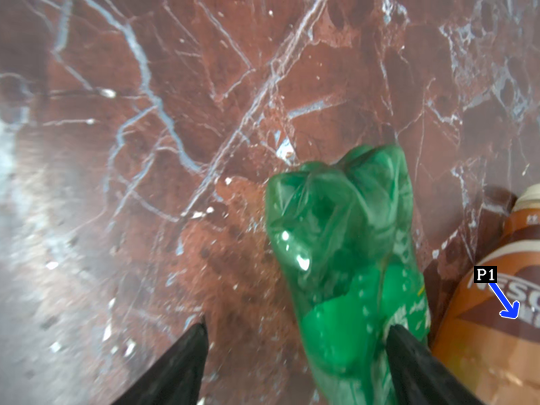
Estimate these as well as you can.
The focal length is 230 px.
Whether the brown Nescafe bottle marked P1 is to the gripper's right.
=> yes
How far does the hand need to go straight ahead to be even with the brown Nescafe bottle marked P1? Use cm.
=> 1.6 cm
